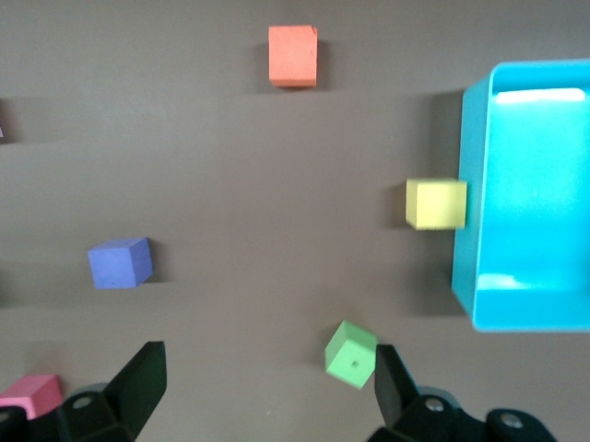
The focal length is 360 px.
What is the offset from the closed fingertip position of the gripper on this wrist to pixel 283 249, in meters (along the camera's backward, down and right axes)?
(-0.384, -0.019, -0.010)

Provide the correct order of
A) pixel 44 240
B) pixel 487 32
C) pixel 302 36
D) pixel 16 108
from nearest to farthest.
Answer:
pixel 302 36
pixel 487 32
pixel 16 108
pixel 44 240

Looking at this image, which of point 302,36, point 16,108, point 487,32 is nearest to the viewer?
point 302,36

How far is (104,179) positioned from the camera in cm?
54.1

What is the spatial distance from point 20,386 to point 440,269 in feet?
2.319

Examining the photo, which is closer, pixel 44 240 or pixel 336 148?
pixel 336 148

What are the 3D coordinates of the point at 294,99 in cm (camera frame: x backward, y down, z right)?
(-50.3, -17.3, -0.4)

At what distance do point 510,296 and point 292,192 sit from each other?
355mm

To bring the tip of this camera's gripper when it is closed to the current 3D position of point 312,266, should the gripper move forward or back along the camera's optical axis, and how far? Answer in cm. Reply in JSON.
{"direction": "forward", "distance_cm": 38.8}

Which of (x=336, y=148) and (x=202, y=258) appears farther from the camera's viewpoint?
(x=202, y=258)

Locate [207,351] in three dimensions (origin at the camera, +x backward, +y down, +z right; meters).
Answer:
(-0.592, 0.215, -0.149)

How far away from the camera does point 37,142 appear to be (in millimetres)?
535

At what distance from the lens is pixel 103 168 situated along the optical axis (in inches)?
21.15

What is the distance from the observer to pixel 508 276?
53.8cm

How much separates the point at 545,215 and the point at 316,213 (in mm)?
333

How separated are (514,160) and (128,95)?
0.561 meters

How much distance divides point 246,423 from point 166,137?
0.495 m

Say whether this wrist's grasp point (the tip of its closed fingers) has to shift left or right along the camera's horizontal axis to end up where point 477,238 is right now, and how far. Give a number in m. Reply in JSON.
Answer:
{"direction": "right", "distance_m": 0.230}

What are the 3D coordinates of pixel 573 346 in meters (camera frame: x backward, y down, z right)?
(-0.558, 0.196, 0.436)

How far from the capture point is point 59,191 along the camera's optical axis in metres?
0.549

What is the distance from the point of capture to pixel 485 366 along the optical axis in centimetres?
57.1

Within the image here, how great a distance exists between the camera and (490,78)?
0.390 metres

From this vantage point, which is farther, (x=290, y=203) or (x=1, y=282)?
(x=1, y=282)

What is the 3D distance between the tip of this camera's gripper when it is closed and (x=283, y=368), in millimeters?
465

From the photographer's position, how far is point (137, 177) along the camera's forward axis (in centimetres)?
53.8

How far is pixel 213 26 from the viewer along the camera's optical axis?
1.601 ft

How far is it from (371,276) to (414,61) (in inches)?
12.38
